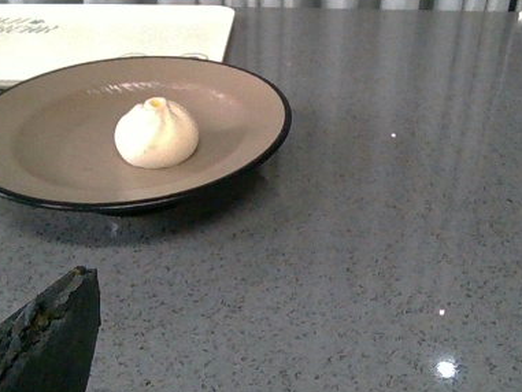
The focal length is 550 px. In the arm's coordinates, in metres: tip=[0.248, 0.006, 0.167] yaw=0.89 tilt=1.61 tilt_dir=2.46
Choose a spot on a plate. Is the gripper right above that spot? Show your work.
Plate: at (37, 144)
Where the gripper would land: below the image
Gap right in the image ≈ -0.170 m
Gap up in the image ≈ 0.264 m
Image right, in the arm's axes = (cos(yaw), sin(yaw)) = (cos(0.89), sin(0.89)) = (0.629, 0.777)
Image up, in the arm's axes = (-sin(yaw), cos(yaw)) = (-0.777, 0.629)
Move = gap right × image right + gap up × image up = -0.170 × (0.629, 0.777) + 0.264 × (-0.777, 0.629) = (-0.312, 0.034) m
New position = tip + move = (0.248, 0.006) + (-0.312, 0.034) = (-0.064, 0.040) m
Length of the move = √((-0.312)² + 0.034²) = 0.314 m
Lined up (within 0.02 m)? 0.314 ≥ 0.02, so no
